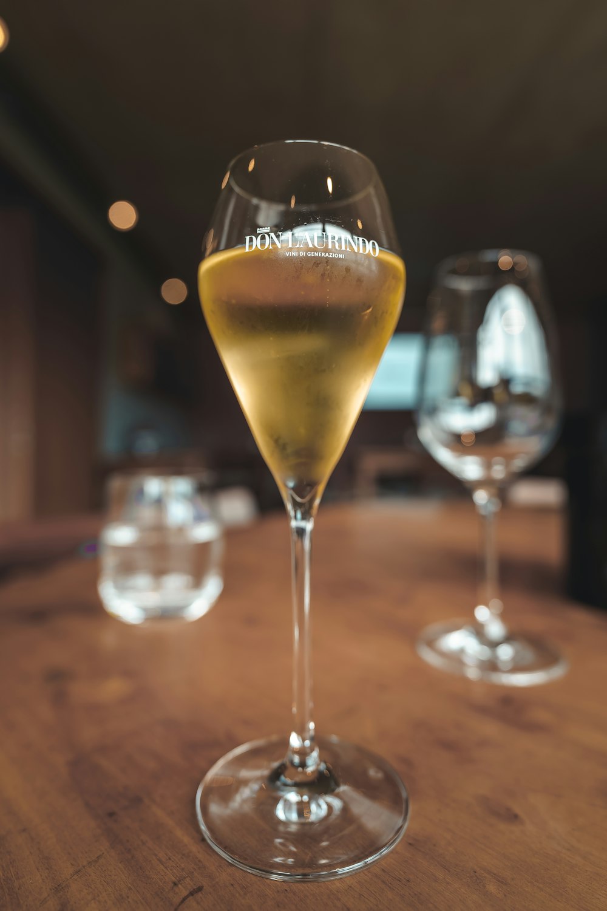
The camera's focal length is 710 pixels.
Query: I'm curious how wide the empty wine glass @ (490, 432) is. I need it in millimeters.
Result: 71
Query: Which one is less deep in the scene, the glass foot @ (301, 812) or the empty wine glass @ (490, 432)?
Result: glass foot
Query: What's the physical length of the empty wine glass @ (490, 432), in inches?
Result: 8.8
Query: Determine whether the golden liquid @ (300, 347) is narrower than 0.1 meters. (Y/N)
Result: Y
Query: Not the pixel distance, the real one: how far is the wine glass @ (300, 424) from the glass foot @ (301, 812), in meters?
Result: 0.122
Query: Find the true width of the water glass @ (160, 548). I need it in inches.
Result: 2.8
